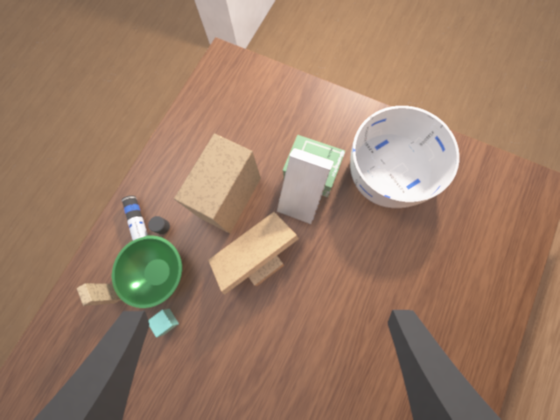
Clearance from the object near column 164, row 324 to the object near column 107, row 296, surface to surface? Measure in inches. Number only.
2.3

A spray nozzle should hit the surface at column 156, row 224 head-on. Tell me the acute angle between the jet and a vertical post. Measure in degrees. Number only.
0

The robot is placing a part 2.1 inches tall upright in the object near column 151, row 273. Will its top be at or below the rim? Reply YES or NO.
NO

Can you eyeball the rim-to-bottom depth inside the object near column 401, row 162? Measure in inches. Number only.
2.4

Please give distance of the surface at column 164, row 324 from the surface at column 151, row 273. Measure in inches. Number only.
3.1

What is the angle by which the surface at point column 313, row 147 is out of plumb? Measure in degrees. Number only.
90

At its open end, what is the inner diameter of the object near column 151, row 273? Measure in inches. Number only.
3.5

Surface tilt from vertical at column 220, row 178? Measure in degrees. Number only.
90

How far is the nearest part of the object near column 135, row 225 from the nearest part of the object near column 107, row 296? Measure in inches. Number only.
2.5

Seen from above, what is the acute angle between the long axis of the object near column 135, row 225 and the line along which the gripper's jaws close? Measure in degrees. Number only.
68

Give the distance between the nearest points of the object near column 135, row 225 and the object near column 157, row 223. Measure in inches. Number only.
0.4

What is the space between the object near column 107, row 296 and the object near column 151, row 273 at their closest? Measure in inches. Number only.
0.5

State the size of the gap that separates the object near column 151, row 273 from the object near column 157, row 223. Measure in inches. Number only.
0.4

